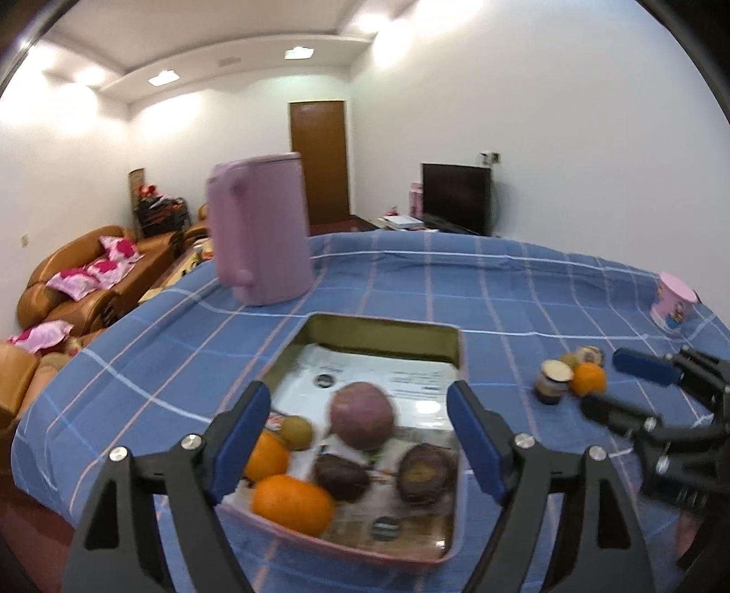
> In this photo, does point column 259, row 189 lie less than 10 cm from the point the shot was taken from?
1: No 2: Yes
1
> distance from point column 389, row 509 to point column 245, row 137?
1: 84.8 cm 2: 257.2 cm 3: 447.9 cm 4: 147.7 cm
3
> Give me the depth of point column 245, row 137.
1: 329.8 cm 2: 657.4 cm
1
